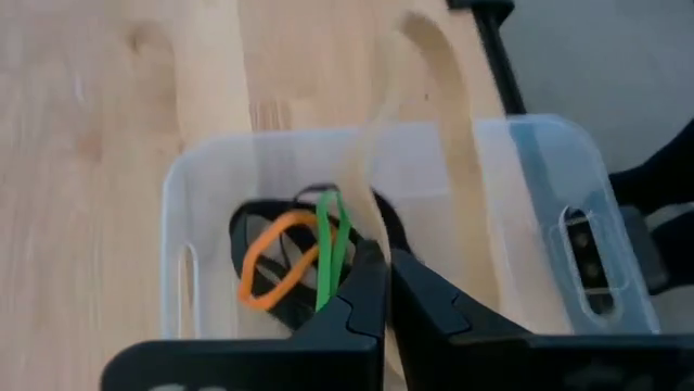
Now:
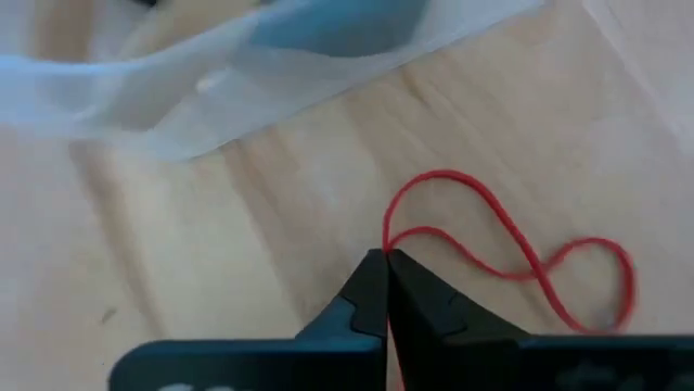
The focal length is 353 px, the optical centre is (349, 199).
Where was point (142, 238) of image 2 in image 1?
out of view
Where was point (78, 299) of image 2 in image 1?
out of view
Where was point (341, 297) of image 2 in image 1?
on the gripper
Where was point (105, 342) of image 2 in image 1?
out of view
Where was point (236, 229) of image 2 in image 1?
out of view
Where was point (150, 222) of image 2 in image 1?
out of view
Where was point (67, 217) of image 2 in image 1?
out of view
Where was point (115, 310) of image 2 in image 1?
out of view
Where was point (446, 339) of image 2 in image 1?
on the gripper
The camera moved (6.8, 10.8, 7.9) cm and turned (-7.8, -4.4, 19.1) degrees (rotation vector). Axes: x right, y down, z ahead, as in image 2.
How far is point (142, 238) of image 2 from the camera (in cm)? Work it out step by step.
In image 1: out of view, so can't triangulate
Depth by eye ≈ 12.7 cm
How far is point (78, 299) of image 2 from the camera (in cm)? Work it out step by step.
In image 1: out of view, so can't triangulate
Depth by eye ≈ 12.4 cm
